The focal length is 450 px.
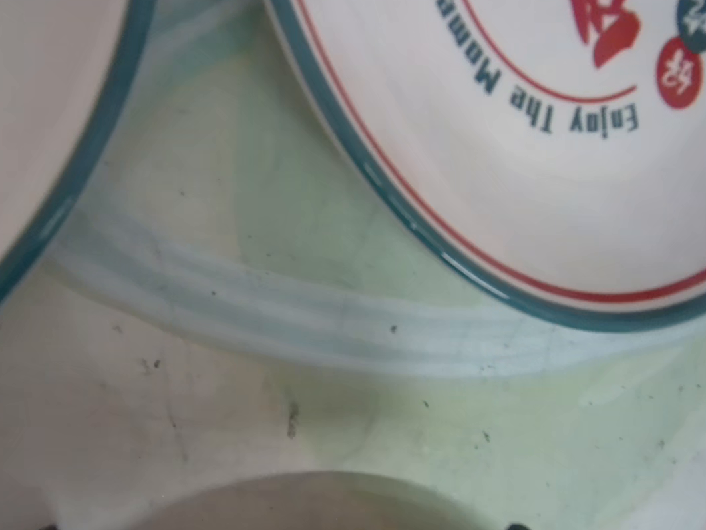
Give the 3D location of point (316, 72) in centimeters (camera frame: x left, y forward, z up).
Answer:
(0.7, 8.4, 3.2)

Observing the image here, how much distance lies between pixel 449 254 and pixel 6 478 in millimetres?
99

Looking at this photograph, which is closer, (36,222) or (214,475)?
(36,222)

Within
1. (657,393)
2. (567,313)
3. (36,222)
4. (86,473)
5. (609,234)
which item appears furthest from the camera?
(657,393)

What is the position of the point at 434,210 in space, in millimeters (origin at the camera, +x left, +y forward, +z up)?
(-16, 99, 11)

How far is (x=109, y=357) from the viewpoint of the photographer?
0.087 meters

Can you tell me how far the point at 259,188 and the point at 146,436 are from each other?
58 millimetres

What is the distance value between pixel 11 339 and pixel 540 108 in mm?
136

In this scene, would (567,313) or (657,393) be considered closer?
(567,313)

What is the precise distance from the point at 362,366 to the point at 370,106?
5.8cm

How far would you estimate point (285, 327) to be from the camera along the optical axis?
105 mm

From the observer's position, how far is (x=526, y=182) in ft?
0.419

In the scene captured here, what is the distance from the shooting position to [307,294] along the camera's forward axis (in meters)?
0.107

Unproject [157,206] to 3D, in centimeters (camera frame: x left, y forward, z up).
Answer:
(4.2, 9.1, 1.2)

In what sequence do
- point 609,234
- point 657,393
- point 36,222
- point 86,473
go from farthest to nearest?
point 657,393 > point 609,234 > point 86,473 > point 36,222

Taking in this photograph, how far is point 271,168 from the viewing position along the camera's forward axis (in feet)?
0.333

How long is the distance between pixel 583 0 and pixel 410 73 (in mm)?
57

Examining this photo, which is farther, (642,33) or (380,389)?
(642,33)

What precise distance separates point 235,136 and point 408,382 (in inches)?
2.86

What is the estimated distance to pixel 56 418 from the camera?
0.083m

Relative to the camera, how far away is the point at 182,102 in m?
0.093

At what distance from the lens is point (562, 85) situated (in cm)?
13.2

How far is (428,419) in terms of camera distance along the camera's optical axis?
0.125 meters
